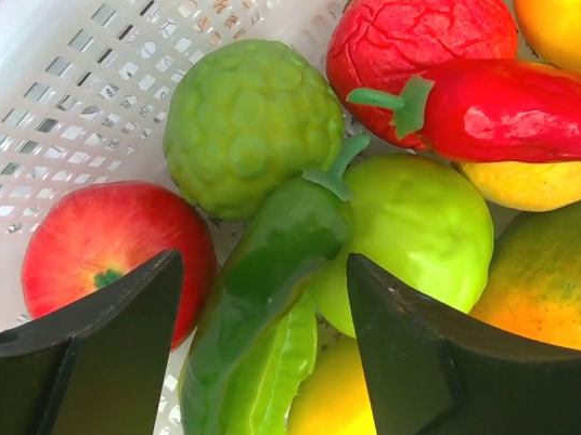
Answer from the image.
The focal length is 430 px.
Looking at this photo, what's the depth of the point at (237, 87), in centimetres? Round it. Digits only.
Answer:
14
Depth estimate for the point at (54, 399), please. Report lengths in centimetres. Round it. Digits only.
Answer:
6
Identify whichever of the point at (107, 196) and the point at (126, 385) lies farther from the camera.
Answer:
point at (107, 196)
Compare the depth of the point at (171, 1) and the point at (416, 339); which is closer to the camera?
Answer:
point at (416, 339)
